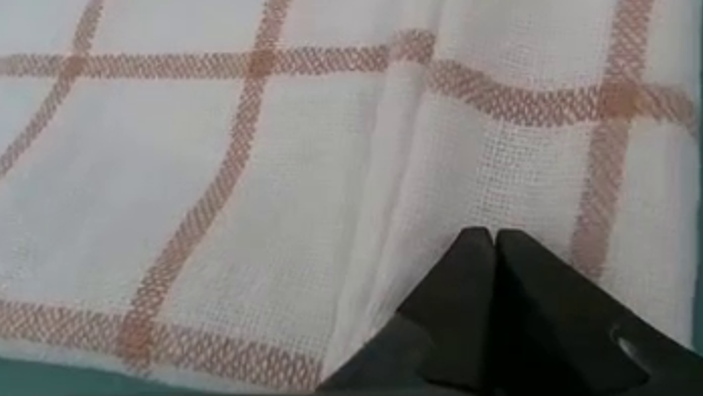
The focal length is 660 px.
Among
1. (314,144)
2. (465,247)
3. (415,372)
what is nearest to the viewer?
(415,372)

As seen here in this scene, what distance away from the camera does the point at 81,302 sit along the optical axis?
0.464ft

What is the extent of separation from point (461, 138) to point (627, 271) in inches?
1.39

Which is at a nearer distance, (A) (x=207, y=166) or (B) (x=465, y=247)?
(B) (x=465, y=247)

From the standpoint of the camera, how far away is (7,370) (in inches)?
6.11

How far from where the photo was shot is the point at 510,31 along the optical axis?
118mm

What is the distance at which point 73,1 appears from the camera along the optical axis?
0.580ft

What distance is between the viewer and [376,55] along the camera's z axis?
0.134 meters

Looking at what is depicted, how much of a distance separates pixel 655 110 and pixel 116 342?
10.9 cm

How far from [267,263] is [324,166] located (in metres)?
0.022

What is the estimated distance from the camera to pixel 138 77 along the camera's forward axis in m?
0.160

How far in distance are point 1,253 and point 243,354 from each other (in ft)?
0.218

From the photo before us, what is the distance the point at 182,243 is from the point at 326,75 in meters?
0.045

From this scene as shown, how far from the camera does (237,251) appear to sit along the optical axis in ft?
0.437

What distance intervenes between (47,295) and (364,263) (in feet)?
0.233

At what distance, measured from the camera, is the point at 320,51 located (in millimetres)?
141

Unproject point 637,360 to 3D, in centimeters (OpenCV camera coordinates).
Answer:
(2.8, 1.6, 6.2)

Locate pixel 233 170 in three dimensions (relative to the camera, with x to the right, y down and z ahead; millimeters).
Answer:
(-24, -6, 142)

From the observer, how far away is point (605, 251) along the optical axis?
102 mm

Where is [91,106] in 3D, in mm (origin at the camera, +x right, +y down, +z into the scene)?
(-61, -22, 162)

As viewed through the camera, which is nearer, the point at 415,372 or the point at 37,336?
the point at 415,372

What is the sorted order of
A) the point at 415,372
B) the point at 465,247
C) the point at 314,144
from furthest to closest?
the point at 314,144, the point at 465,247, the point at 415,372
